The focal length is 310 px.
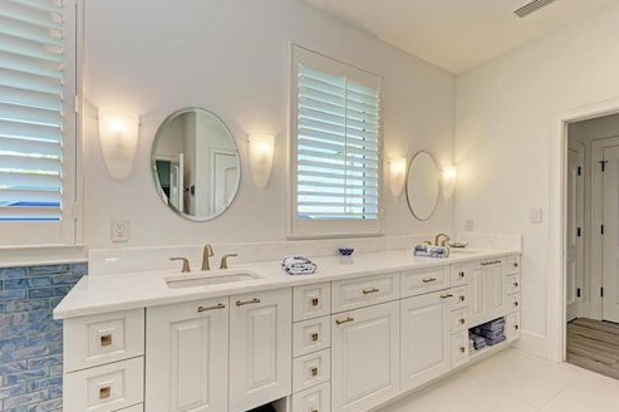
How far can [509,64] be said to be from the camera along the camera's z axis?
3.05m

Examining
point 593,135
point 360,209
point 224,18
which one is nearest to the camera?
point 224,18

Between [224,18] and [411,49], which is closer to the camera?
[224,18]

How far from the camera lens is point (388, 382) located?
6.21 feet

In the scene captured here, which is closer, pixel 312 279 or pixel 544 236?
pixel 312 279

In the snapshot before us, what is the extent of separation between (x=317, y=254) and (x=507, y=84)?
8.28 feet

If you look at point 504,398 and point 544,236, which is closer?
point 504,398

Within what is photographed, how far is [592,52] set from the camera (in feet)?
8.15

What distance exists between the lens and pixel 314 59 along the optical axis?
2418 millimetres

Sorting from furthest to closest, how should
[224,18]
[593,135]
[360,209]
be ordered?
1. [593,135]
2. [360,209]
3. [224,18]

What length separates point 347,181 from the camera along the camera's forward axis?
8.45ft

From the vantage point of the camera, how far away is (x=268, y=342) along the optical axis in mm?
1491

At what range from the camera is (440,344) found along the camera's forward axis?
2.17 meters

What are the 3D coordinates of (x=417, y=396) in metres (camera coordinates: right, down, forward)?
(0.75, 1.32, 2.12)

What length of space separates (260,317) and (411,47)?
277cm

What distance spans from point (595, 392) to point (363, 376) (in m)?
1.76

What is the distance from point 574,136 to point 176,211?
14.5ft

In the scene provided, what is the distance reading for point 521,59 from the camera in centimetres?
295

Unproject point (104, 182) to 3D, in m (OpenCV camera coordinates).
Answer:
(-1.09, -0.12, 1.69)

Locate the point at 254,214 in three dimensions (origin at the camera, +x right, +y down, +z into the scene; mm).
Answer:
(-374, 58, 2134)

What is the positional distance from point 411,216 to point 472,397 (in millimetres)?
1540

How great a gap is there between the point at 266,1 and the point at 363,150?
130cm

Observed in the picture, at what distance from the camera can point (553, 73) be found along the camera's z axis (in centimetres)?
272
